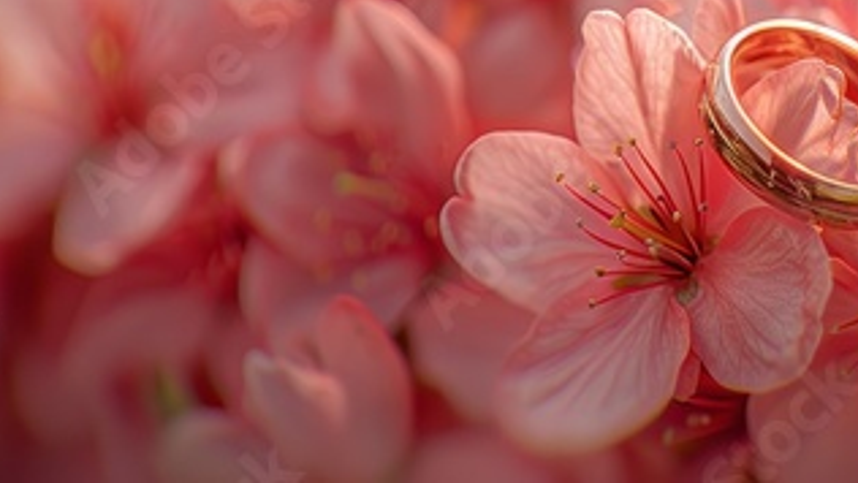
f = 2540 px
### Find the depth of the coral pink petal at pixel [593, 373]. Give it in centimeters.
~22.2 cm

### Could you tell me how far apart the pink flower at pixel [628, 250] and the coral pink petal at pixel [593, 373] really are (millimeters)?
~13 mm

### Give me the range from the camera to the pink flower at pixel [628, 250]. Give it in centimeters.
~22.9 cm

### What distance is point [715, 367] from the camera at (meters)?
~0.218 m

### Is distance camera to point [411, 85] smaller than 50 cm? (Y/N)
Y

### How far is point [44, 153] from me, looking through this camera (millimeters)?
~268 mm

